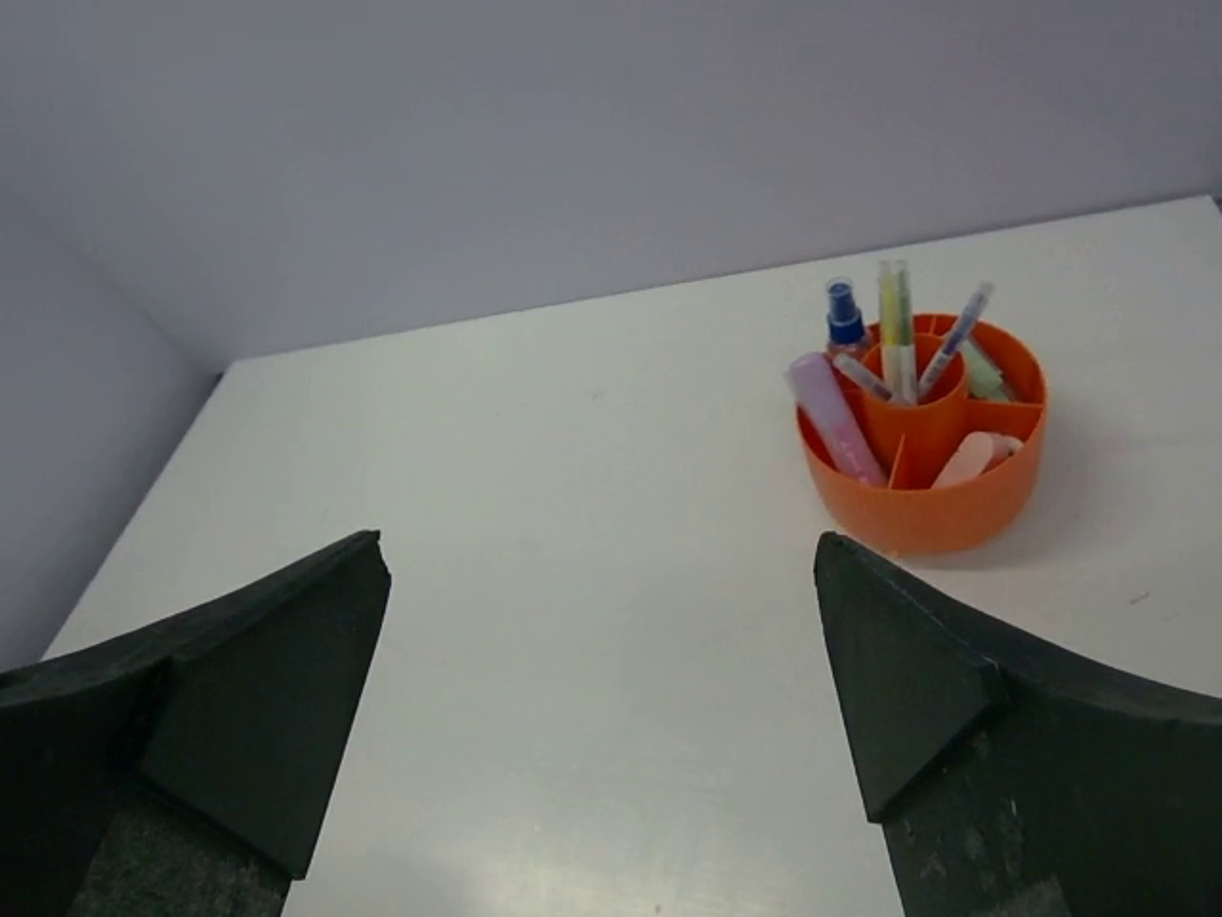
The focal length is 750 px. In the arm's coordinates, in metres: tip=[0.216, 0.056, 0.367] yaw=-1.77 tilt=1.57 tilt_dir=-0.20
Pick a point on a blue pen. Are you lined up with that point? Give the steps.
Blue pen: at (974, 310)
Where the gripper would land if lowered vertically: (852, 886)
Error right in the image ≈ 0.135 m
Error up in the image ≈ 0.253 m
Image right, in the arm's axes = (cos(yaw), sin(yaw)) = (cos(-1.77), sin(-1.77)) = (-0.198, -0.980)
Image up, in the arm's axes = (-sin(yaw), cos(yaw)) = (0.980, -0.198)
Move = error right × image right + error up × image up = 0.135 × (-0.198, -0.980) + 0.253 × (0.980, -0.198) = (0.221, -0.182) m
New position = tip + move = (0.216, 0.056) + (0.221, -0.182) = (0.437, -0.126) m
Length of the move = √(0.221² + (-0.182)²) = 0.286 m
Lined up (within 0.02 m)? 0.286 ≥ 0.02, so no
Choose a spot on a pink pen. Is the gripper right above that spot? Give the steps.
Pink pen: at (812, 381)
Where the gripper would land if lowered vertically: (852, 886)
Error right in the image ≈ 0.039 m, ignoring height (the point only appears left of the landing spot because of the viewpoint)
Error up in the image ≈ 0.251 m
Image right, in the arm's axes = (cos(yaw), sin(yaw)) = (cos(-1.77), sin(-1.77)) = (-0.198, -0.980)
Image up, in the arm's axes = (-sin(yaw), cos(yaw)) = (0.980, -0.198)
Move = error right × image right + error up × image up = 0.039 × (-0.198, -0.980) + 0.251 × (0.980, -0.198) = (0.238, -0.088) m
New position = tip + move = (0.216, 0.056) + (0.238, -0.088) = (0.454, -0.032) m
Length of the move = √(0.238² + (-0.088)²) = 0.254 m
Lined up (within 0.02 m)? 0.254 ≥ 0.02, so no
